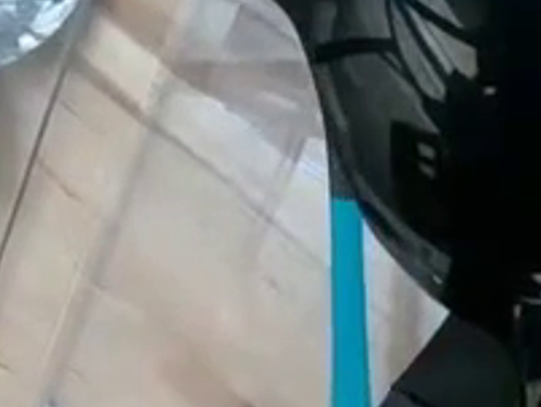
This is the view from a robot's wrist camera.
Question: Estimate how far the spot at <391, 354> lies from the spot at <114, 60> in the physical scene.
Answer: 7.6cm

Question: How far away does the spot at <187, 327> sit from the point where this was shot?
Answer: 17.3cm

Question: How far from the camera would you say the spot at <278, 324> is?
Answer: 16.1cm

